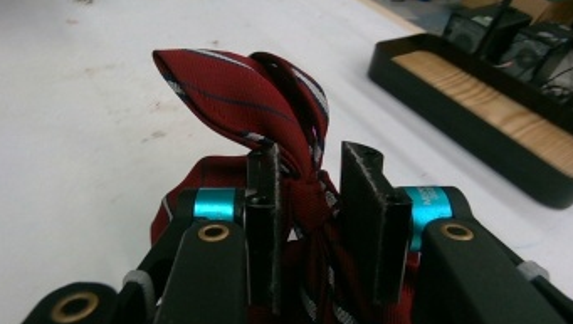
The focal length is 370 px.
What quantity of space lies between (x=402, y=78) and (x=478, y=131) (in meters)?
0.078

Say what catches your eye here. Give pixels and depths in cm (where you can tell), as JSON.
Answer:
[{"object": "bow tie", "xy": [246, 98]}, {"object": "tray", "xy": [464, 131], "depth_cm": 28.9}]

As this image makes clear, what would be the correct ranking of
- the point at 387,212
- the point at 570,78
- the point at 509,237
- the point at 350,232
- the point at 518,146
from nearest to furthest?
1. the point at 387,212
2. the point at 350,232
3. the point at 509,237
4. the point at 518,146
5. the point at 570,78

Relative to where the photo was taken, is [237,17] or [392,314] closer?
[392,314]

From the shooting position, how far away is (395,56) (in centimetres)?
36.4

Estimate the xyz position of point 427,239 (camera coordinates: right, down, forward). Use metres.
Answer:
(0.026, 0.014, 0.068)

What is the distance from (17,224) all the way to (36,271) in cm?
3.2

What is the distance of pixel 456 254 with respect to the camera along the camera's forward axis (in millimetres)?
62

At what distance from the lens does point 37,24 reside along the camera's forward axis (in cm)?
32.7

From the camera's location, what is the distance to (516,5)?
2.116 meters

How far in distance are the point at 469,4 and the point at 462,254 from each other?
2.784 meters

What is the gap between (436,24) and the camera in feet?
7.447

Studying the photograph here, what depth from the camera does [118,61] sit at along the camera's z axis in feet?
1.001

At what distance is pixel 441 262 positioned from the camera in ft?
0.202

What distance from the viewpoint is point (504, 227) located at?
238mm

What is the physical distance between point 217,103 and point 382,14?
17.46 inches

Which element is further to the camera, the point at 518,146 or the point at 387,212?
the point at 518,146

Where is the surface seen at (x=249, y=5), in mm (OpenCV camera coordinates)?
(-45, -188, 437)
